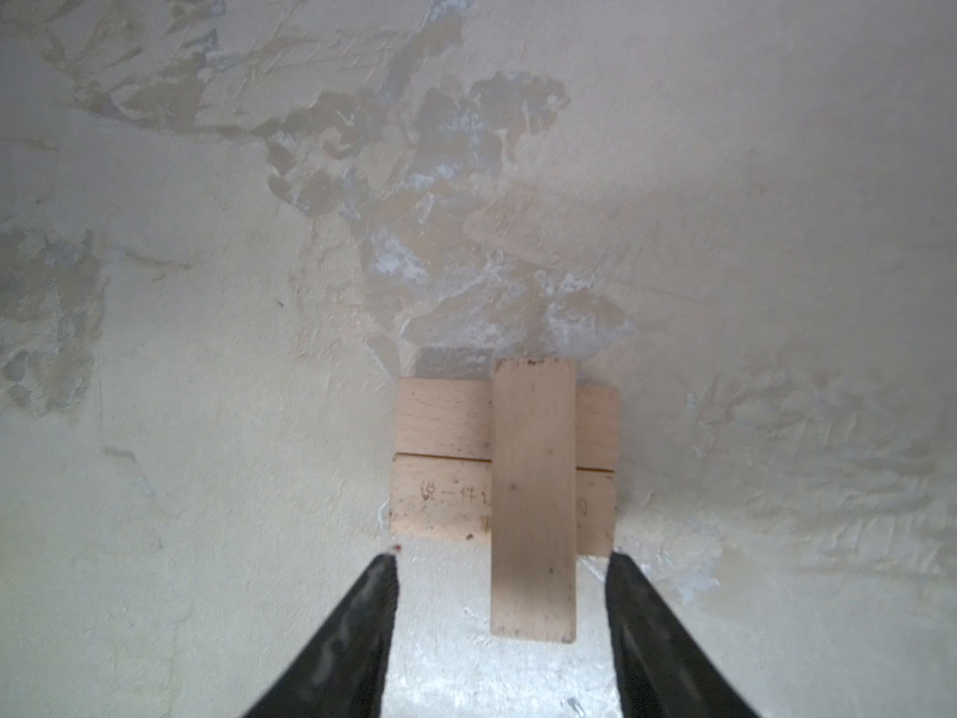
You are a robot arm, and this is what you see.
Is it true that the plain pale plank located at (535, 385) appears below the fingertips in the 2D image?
No.

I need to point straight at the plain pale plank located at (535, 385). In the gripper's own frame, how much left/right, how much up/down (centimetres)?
It's 1.1 cm right and 2.6 cm up.

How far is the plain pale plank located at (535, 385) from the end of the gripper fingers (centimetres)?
I'd put it at 5.0 cm.

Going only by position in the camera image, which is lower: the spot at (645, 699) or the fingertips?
The spot at (645, 699) is lower in the camera image.

